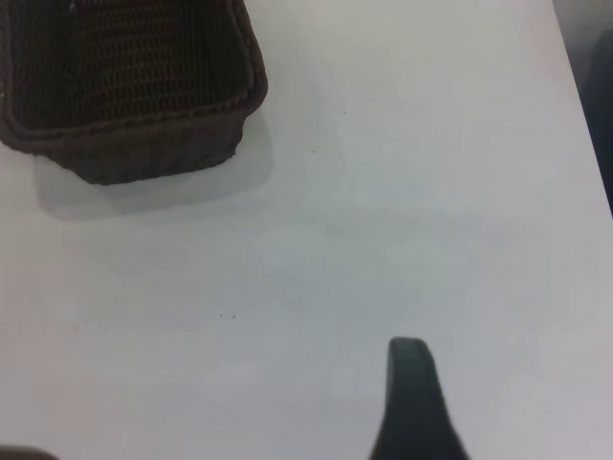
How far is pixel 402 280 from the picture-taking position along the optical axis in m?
0.472

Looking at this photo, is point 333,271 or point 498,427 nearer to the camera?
point 498,427

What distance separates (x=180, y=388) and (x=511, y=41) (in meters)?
0.488

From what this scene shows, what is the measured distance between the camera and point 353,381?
42.7cm

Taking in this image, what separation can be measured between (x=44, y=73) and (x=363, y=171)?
279mm

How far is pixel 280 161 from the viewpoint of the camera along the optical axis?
0.523m

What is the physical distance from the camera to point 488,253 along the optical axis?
49.0 cm

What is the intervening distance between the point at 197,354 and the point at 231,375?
30 millimetres

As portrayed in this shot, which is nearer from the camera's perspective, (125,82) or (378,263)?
(378,263)

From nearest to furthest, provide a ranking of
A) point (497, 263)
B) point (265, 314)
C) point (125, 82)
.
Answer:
point (265, 314)
point (497, 263)
point (125, 82)

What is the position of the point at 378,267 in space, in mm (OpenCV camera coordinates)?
(63, 27, 476)

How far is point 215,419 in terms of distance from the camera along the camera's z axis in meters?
0.408

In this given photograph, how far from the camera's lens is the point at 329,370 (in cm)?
43.0

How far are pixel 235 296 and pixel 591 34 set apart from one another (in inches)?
21.20

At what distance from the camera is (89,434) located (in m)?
0.397

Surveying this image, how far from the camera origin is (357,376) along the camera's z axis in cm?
42.9

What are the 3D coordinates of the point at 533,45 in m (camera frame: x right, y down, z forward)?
(0.246, -0.201, 0.623)

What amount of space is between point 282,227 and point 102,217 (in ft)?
0.486

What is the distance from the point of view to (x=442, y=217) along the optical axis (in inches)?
19.91

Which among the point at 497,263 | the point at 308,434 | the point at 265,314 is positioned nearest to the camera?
the point at 308,434

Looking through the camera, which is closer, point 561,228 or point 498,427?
point 498,427

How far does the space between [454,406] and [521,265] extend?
0.450ft

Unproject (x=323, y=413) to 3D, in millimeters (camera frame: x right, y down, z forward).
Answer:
(16, 127, 414)
